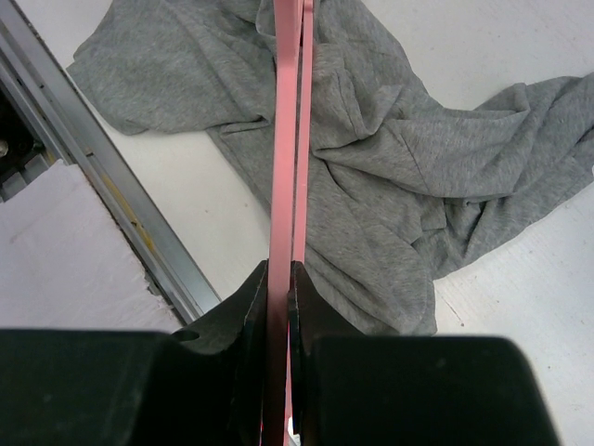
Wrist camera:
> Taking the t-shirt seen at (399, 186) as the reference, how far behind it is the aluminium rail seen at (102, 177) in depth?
Approx. 3.3 in
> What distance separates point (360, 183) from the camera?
Approx. 11.2 in
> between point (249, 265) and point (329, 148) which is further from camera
Point (249, 265)
